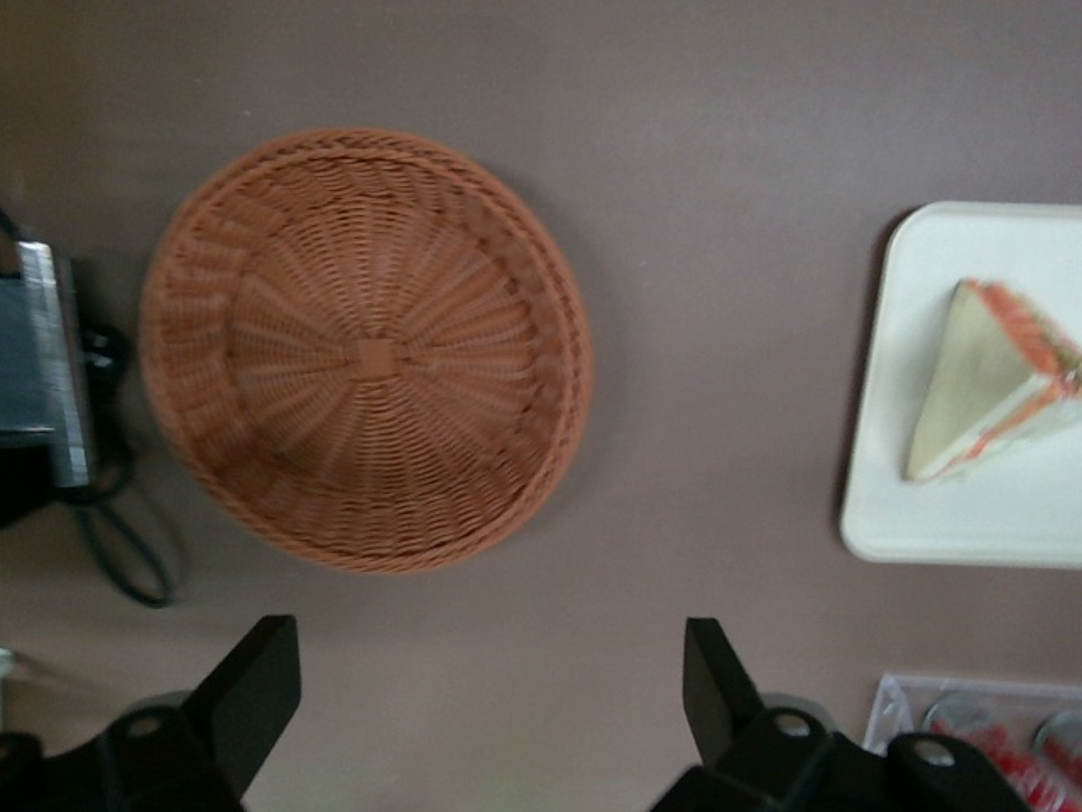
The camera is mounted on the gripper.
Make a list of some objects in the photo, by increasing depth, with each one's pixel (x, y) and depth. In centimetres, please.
1. silver metal device: [43, 383], 42.0 cm
2. brown wicker basket: [364, 345], 46.6 cm
3. white square plate: [1023, 506], 50.9 cm
4. clear plastic container: [1028, 731], 56.6 cm

